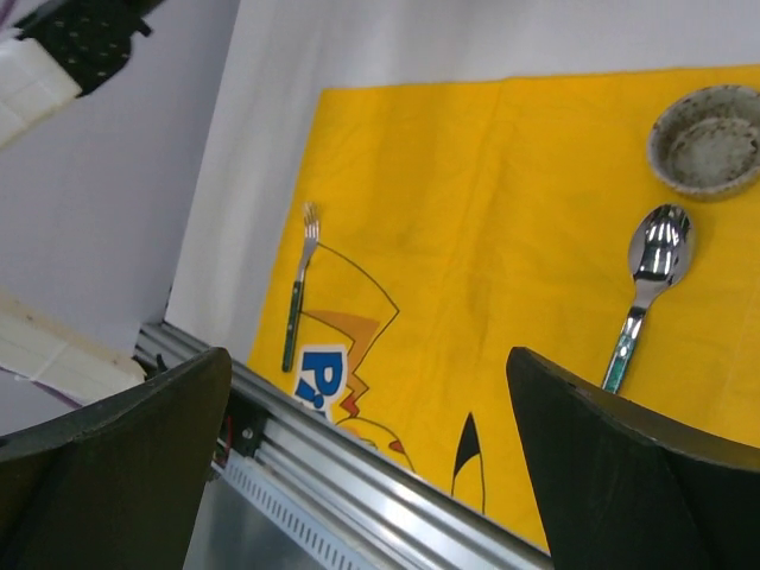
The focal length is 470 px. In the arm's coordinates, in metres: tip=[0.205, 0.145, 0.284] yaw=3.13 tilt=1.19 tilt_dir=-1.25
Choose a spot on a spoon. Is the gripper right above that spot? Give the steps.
Spoon: pixel (660, 248)
Where the gripper would land: (597, 371)
Offset right in the picture ≈ 0.055 m
Offset up in the picture ≈ 0.084 m
Picture right, in the arm's axes = (cos(yaw), sin(yaw)) = (cos(3.13), sin(3.13)) = (-1.000, 0.012)
Picture up, in the arm's axes = (-sin(yaw), cos(yaw)) = (-0.012, -1.000)
Move = offset right × picture right + offset up × picture up = 0.055 × (-1.000, 0.012) + 0.084 × (-0.012, -1.000) = (-0.056, -0.083) m
Target = tip + move = (0.205, 0.145) + (-0.056, -0.083) = (0.149, 0.062) m
Distance to move = √((-0.056)² + (-0.083)²) = 0.100 m
Lined up (within 0.02 m)? 0.100 ≥ 0.02, so no
